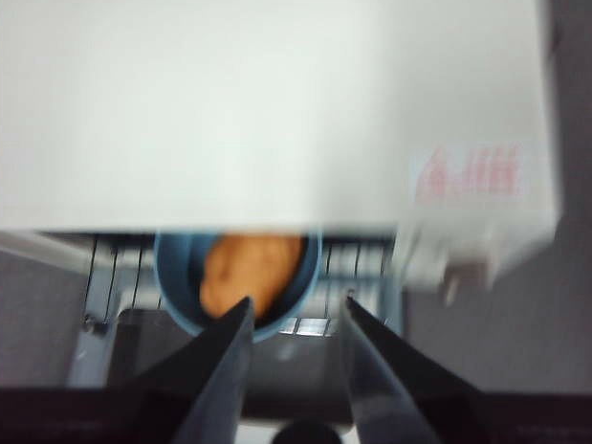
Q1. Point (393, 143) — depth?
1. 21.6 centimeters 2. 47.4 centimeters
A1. 1

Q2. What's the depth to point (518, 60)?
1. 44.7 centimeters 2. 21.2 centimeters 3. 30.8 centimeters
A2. 2

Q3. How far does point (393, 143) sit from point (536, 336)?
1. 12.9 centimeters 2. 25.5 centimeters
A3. 2

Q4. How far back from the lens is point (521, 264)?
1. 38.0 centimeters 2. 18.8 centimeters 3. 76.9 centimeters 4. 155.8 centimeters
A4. 1

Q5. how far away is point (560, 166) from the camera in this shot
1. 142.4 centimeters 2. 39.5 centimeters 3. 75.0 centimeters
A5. 2

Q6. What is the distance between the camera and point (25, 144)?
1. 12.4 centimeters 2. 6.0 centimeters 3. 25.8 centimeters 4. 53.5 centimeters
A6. 3

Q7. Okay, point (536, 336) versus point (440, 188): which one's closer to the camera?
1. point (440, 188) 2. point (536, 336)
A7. 1

